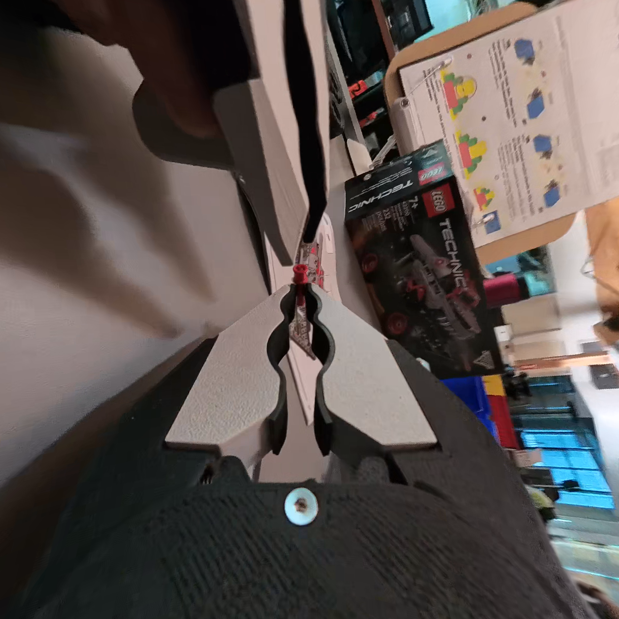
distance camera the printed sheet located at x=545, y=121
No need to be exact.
~43 centimeters
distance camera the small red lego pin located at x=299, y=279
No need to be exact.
~14 centimeters
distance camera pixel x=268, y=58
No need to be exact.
~8 centimeters
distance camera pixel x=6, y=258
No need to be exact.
~9 centimeters
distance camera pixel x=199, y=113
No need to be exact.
~8 centimeters
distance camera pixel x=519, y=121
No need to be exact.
~43 centimeters
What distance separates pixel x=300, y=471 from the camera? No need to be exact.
~20 centimeters
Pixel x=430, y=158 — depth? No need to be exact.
~37 centimeters
